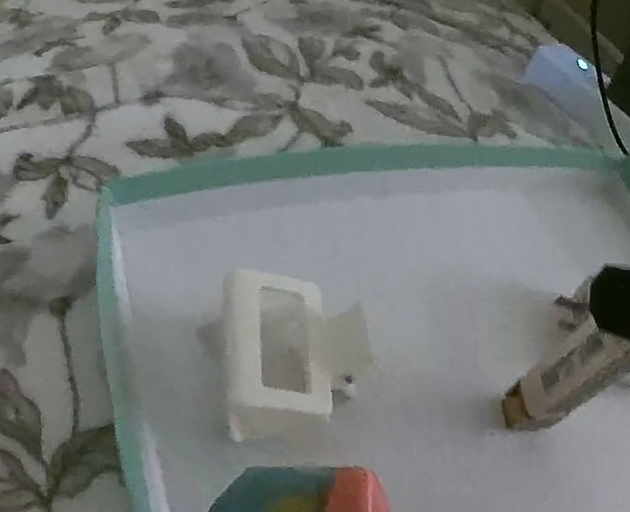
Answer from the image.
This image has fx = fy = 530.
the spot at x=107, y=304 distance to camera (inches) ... 7
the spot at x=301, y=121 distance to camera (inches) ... 11
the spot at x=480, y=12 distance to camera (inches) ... 18
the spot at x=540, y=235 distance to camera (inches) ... 10
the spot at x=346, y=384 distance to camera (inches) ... 7
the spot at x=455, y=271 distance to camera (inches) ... 9
